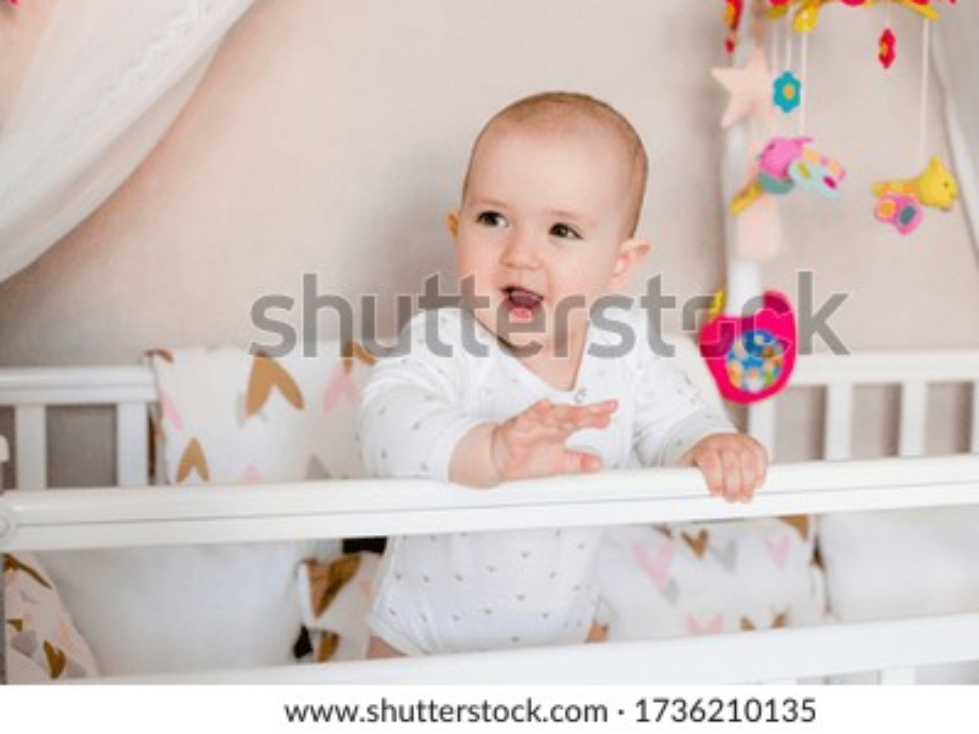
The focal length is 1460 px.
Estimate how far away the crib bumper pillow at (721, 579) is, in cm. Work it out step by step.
Opposite edges: (599, 587), (823, 573)
Real size ≈ 26.4 cm
Size in pixels = √((823 - 599)² + (587 - 573)²) = 224 px
Depth = focal length · real size / size in pixels = 1460 · 26.4 / 224 = 172.1 cm
